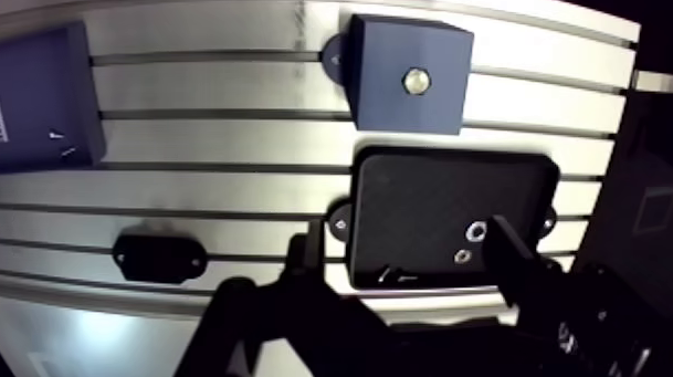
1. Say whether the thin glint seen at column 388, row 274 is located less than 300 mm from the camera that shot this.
No.
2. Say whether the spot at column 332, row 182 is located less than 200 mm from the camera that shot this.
No.
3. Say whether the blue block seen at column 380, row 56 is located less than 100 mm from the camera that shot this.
No.
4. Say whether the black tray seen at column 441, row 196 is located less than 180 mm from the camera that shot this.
No.
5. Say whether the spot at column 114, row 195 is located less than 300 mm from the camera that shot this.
No.
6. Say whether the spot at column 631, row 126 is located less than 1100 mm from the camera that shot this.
No.
